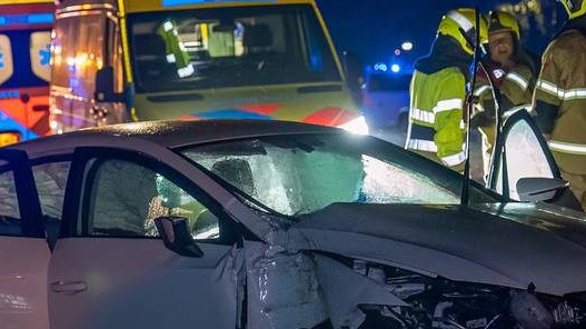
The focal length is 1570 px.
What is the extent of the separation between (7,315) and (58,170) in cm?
115

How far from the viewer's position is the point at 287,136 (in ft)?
22.9

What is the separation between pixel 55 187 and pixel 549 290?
2.84m

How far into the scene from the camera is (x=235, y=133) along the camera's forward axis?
682 centimetres

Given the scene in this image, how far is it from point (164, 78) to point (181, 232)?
6921 mm

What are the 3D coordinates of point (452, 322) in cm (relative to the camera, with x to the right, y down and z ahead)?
(58, 58, 575)

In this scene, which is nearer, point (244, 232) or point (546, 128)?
point (244, 232)

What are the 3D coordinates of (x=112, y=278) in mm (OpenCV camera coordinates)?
(-720, 456, 6231)

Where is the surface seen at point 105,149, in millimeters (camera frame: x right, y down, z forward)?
(-805, -64, 6684)

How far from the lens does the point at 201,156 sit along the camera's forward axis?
6.81 metres

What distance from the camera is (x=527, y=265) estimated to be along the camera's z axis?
552cm

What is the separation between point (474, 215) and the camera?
20.2 ft

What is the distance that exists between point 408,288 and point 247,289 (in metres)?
0.62

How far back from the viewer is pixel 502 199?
681 cm

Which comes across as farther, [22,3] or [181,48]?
[22,3]

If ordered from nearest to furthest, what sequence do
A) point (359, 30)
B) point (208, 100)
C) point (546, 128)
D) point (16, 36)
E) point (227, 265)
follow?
1. point (227, 265)
2. point (546, 128)
3. point (208, 100)
4. point (16, 36)
5. point (359, 30)

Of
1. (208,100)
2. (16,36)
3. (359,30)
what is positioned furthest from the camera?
(359,30)

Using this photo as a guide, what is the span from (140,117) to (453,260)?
7.02 meters

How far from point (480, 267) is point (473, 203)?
1197 mm

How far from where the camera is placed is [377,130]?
29.2 m

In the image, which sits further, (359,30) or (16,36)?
(359,30)

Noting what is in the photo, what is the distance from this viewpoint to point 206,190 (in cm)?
621

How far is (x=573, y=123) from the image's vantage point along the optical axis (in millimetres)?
8948
